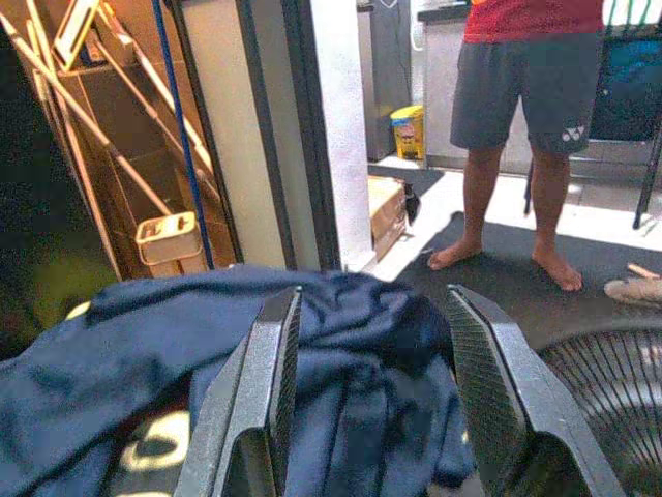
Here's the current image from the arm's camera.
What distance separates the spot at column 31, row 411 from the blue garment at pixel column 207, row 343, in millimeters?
It's about 93 mm.
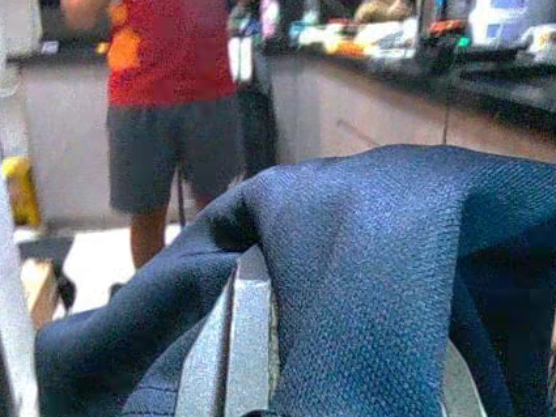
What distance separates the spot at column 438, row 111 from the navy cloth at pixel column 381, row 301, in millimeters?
It's about 999 mm.
